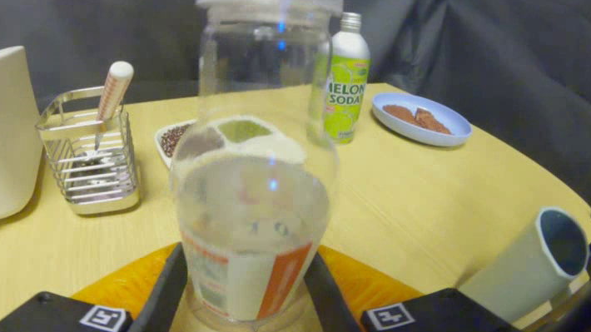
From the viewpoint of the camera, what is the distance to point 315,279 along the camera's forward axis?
0.420 feet

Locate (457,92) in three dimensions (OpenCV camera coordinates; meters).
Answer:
(0.593, -0.277, 0.820)

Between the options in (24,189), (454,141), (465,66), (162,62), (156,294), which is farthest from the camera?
(465,66)

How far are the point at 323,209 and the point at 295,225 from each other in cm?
1.1

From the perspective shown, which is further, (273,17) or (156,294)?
(156,294)

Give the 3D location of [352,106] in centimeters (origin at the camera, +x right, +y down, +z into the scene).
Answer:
(7.7, -8.9, 34.7)

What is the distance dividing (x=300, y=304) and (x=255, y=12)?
0.18 meters

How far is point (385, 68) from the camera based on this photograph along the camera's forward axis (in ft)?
2.48

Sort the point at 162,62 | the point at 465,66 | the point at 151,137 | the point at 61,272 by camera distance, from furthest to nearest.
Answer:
the point at 465,66 → the point at 162,62 → the point at 151,137 → the point at 61,272

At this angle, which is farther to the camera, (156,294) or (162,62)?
(162,62)

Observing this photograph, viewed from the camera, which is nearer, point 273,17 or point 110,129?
point 273,17

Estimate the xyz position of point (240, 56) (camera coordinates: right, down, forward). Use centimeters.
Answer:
(-1.5, -3.5, 7.0)

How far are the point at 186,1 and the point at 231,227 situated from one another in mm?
565

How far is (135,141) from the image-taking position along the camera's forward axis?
30.8 cm

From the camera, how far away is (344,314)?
88mm

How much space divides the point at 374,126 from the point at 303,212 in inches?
16.13

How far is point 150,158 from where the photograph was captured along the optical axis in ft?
0.93

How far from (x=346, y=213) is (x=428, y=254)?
94 mm

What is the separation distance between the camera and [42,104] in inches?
14.65

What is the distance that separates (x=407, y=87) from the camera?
0.81 metres

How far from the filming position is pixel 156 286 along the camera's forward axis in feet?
0.32

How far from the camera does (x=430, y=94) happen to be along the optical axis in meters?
0.86

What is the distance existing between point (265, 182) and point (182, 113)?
0.37 m
